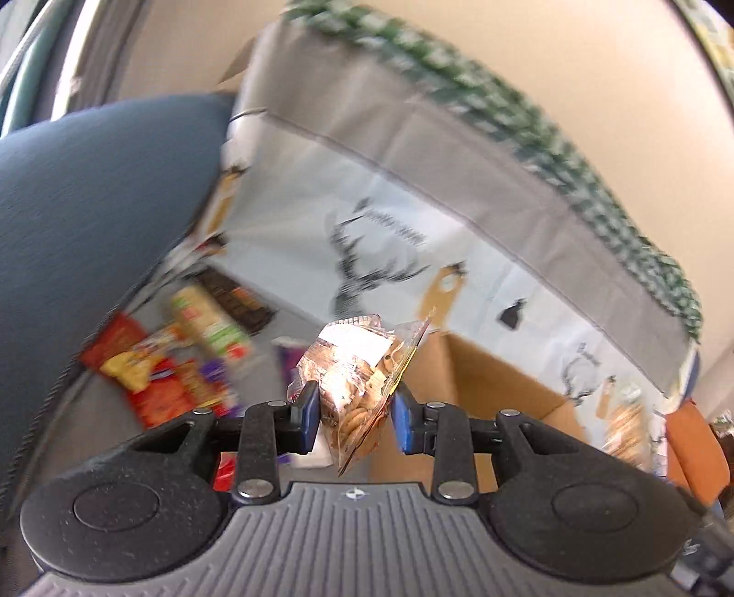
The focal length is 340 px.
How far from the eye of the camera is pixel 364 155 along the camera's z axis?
1.719ft

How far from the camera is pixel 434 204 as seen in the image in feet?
1.871

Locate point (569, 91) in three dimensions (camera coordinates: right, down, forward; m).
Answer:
(0.511, -0.520, 0.579)

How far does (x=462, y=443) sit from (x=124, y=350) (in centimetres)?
30.9

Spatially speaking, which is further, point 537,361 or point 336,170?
point 537,361

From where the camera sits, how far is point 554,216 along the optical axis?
1.951 feet

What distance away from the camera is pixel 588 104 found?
23.18 inches

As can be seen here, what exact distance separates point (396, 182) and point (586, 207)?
0.418 m

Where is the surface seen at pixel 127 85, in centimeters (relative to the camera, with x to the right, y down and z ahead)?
(-58.0, -55.7, 57.2)

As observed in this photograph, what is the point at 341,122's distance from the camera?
1.618ft

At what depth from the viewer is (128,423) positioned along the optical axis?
23.3 cm

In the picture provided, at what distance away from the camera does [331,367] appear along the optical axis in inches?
5.86

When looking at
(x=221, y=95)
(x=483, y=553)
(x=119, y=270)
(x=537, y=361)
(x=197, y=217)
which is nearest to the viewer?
(x=483, y=553)

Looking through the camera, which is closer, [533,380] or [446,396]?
[446,396]

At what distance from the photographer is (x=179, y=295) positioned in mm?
337

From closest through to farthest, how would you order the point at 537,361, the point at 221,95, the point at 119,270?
the point at 119,270 < the point at 221,95 < the point at 537,361

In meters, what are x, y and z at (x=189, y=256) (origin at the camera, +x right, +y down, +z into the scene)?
(-0.230, -0.070, 0.424)

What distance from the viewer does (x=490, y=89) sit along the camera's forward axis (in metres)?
0.476

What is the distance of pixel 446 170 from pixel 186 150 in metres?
0.420

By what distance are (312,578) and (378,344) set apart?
115 mm

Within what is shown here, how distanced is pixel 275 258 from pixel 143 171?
283mm

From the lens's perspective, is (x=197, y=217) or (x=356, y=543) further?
(x=197, y=217)
